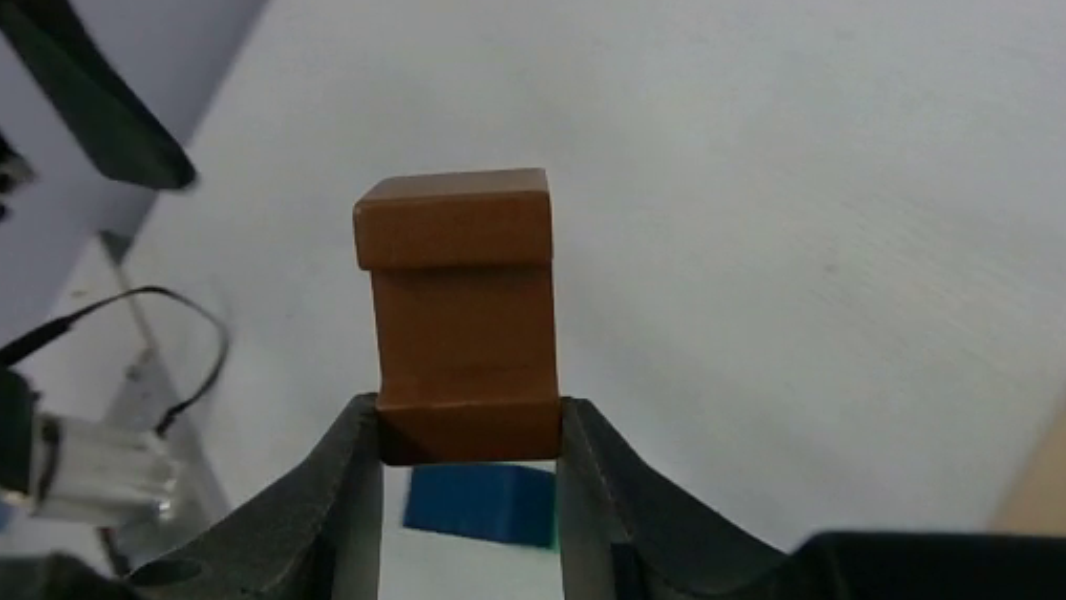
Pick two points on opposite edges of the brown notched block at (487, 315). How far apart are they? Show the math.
Real size ≈ 3.0 cm
Edge pixels: (376, 321), (552, 313)
Apparent size = √((552 − 376)² + (321 − 313)²) = 176 px
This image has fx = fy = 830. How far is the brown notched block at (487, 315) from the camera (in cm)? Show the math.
Distance = focal length × real size ÷ apparent size = 830 × 3.0 ÷ 176 = 14.1 cm
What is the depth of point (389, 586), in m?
0.407
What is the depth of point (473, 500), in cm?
33.8
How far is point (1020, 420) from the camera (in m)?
0.250
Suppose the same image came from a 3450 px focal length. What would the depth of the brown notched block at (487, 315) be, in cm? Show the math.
Distance = focal length × real size ÷ apparent size = 3450 × 3.0 ÷ 176 = 58.8 cm
